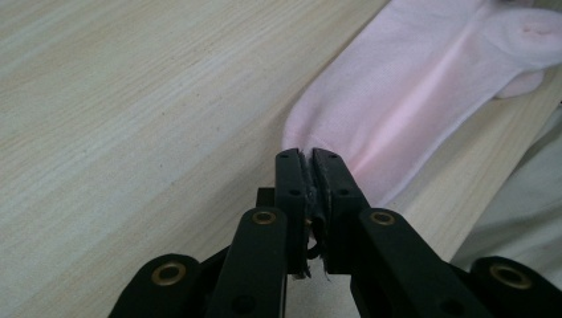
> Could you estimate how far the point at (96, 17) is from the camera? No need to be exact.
roughly 13 centimeters
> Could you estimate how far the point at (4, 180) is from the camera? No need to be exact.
roughly 11 centimeters
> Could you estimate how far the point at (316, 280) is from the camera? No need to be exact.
roughly 11 centimeters
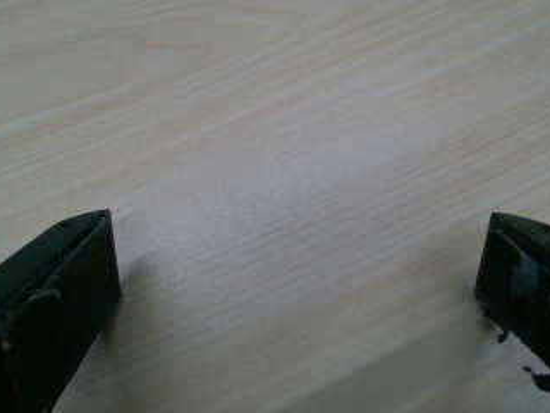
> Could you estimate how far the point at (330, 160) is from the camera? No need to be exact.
roughly 12 centimeters
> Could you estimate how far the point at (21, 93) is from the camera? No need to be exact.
roughly 13 centimeters
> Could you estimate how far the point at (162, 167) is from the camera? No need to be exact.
roughly 11 centimeters
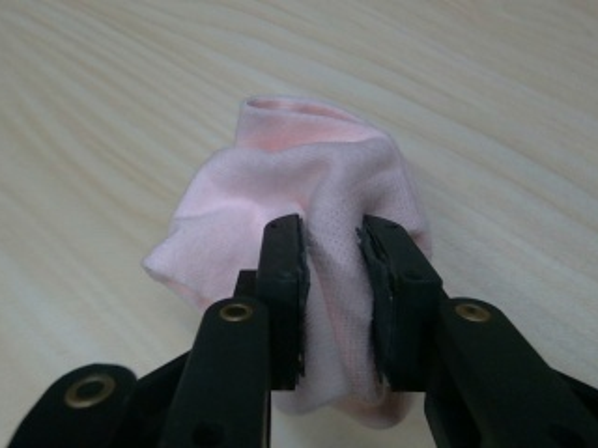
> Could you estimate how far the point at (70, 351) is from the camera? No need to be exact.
roughly 15 centimeters
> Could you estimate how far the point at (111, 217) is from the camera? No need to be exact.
roughly 17 centimeters
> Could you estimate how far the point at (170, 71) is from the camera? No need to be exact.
roughly 19 centimeters
